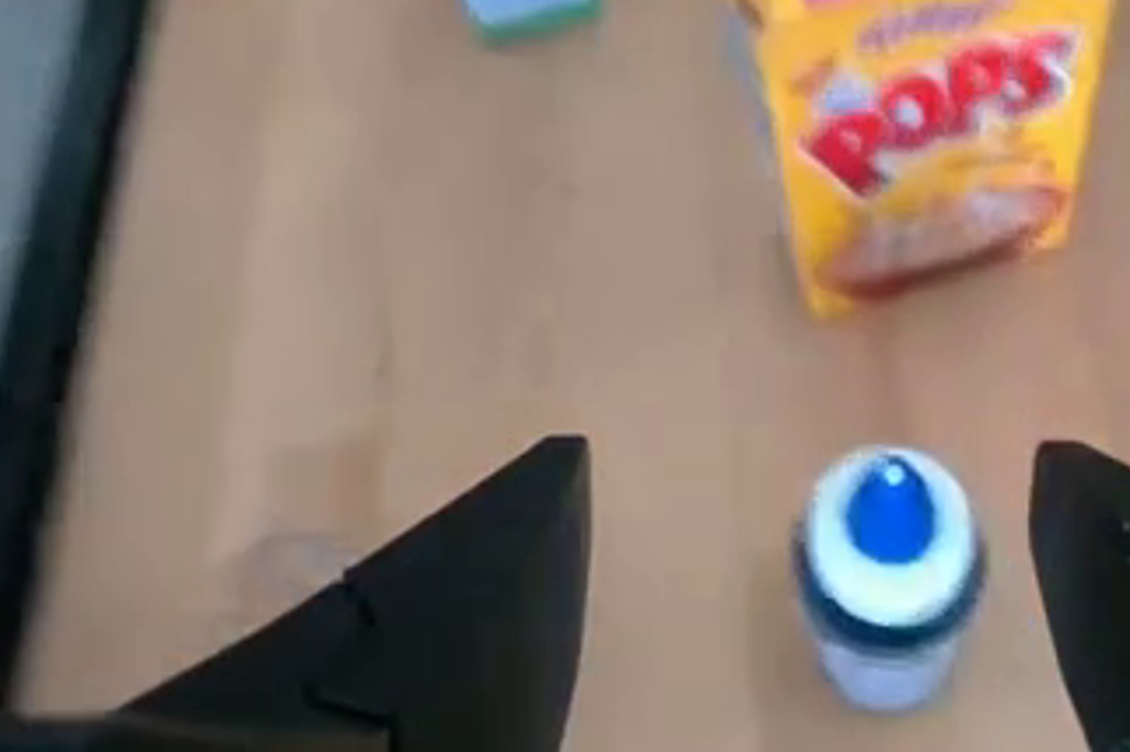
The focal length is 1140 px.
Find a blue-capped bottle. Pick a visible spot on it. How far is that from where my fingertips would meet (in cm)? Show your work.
Where the fingertips would meet: pixel (825, 491), depth ≈ 10.9 cm
Blue-capped bottle: pixel (886, 554), depth ≈ 18.2 cm
Ahead = object depth - fingertip depth = 18.2 - 10.9 = 7.3 cm
Right of the fingertips ≈ 1.7 cm
Down from the fingertips ≈ 2.3 cm
Straight-line distance = √(ahead² + right² + down²) = √(7.3² + 1.7² + 2.3²) = 7.8 cm
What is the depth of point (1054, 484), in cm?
10.0
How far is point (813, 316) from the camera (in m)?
0.310
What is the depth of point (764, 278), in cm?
31.9
